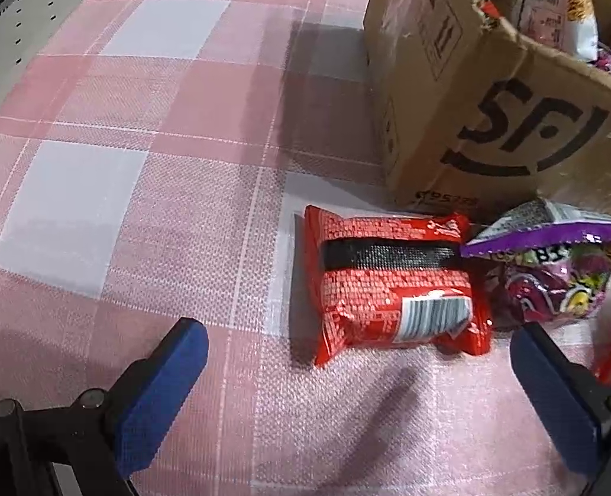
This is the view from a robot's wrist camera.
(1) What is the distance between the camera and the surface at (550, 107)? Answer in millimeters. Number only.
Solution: 104
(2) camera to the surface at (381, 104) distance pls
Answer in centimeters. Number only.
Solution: 20.0
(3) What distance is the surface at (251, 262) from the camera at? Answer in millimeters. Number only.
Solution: 173
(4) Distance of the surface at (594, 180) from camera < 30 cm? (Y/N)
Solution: Y
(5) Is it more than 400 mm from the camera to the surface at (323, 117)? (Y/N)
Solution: N
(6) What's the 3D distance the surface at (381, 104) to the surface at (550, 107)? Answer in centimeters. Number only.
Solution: 11.1
